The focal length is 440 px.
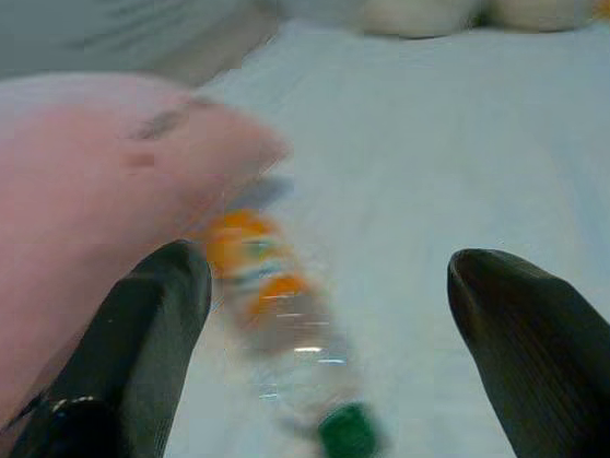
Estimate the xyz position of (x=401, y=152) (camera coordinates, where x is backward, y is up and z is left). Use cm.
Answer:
(-47.5, 8.1, -10.2)

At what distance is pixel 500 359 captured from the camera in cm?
8.2

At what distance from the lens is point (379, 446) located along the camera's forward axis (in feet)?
0.69

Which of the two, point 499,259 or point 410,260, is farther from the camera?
point 410,260

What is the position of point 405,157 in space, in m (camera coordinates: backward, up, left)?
(-0.465, 0.073, -0.103)

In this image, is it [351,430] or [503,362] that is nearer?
[503,362]

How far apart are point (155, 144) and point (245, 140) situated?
9.0cm

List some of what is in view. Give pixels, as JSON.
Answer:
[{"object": "orange-labelled bottle", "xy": [288, 340]}]

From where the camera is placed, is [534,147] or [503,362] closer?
[503,362]

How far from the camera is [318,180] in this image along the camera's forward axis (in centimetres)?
42.8

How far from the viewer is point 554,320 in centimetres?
6.9

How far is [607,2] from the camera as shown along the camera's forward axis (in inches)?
38.22

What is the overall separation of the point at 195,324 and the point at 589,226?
360mm

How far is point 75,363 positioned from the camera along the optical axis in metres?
0.06

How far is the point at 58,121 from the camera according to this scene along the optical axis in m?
0.25

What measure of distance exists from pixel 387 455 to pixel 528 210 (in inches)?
10.05

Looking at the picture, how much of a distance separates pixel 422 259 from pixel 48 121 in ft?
0.84

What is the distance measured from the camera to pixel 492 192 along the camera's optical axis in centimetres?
40.1
